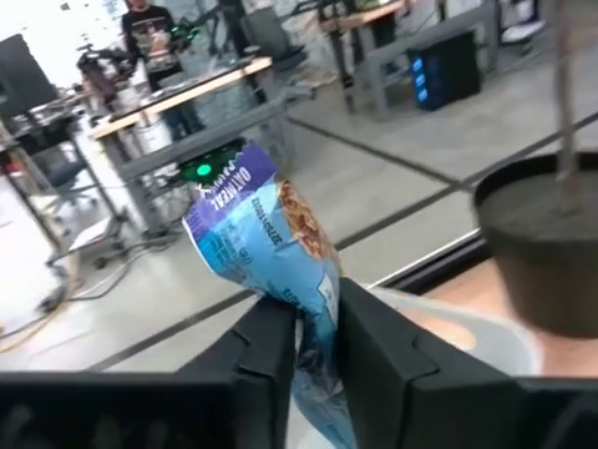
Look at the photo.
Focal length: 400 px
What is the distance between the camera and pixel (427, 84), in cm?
Depth: 330.7 cm.
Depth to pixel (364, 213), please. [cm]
Depth: 236.5 cm.
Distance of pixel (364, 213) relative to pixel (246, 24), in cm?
Somewhere around 229.5 cm.
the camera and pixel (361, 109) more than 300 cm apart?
yes
